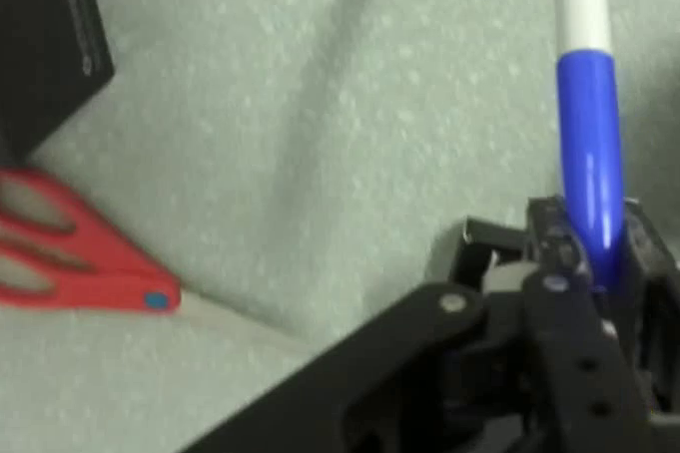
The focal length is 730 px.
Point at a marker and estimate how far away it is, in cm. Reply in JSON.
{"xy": [587, 70], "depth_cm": 16.2}
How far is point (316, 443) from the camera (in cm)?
9.0
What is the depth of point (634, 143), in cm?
30.3
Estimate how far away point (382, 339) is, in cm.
11.1
